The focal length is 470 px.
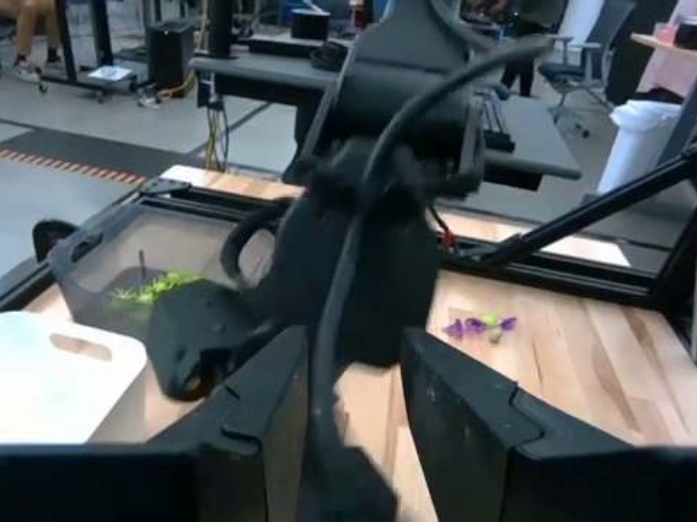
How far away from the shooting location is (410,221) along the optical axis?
0.537 ft

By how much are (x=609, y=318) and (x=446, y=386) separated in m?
0.61

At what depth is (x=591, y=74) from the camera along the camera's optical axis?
4574 mm

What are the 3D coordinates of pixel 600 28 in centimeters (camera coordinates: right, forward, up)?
(226.1, 440.0, 210.2)

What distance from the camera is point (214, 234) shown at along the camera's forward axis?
0.58 metres

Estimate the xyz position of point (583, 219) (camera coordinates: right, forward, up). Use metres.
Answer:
(0.280, 0.585, 0.050)

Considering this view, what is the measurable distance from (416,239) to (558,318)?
1.599 feet

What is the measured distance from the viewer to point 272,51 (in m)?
1.06

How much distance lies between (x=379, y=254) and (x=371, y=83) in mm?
112

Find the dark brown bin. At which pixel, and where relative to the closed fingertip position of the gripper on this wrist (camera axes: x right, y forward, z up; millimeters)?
(121, 268), offset (-274, 433, 11)

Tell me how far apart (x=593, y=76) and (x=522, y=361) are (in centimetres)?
493.0

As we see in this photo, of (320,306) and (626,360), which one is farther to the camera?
(626,360)

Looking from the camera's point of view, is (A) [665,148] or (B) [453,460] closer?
(B) [453,460]

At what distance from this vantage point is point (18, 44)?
4.03 meters

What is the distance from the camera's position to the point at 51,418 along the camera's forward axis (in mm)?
359

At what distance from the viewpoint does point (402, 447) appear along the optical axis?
1.301ft

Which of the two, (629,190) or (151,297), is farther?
(629,190)

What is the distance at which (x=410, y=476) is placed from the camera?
37.5cm
